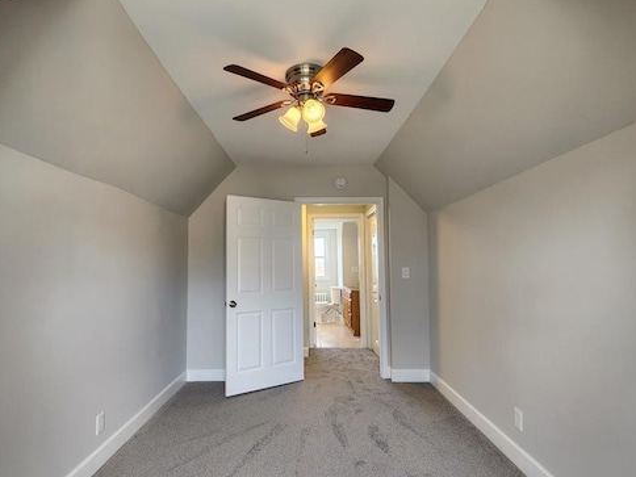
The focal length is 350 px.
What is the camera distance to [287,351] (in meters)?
3.66

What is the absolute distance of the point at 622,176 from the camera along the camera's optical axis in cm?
150

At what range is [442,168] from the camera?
2.83 m

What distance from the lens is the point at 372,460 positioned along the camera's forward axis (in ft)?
7.18

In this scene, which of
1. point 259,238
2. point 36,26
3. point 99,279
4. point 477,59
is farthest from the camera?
point 259,238

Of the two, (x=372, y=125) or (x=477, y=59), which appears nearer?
(x=477, y=59)

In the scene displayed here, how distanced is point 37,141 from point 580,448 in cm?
289

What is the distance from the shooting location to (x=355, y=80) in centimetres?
210

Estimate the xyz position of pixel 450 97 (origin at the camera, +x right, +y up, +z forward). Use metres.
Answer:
(0.77, 0.83, 2.12)

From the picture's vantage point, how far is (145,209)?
9.10 feet

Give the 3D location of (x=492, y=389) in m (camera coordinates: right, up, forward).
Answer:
(1.21, -1.06, 2.48)

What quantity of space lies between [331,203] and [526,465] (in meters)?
2.74

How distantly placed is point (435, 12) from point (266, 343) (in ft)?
9.93

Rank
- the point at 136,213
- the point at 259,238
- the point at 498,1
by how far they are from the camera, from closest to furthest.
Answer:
the point at 498,1, the point at 136,213, the point at 259,238

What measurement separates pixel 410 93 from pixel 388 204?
1648 mm

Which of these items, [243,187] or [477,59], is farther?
[243,187]

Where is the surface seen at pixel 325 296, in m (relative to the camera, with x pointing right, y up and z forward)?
(0.20, -1.71, 10.32)

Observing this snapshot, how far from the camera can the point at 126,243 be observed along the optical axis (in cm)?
247

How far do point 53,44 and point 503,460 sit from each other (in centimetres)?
316

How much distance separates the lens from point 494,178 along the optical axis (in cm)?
240

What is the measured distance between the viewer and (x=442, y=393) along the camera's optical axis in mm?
3303

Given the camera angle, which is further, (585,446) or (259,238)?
(259,238)

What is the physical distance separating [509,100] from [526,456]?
1.99 meters
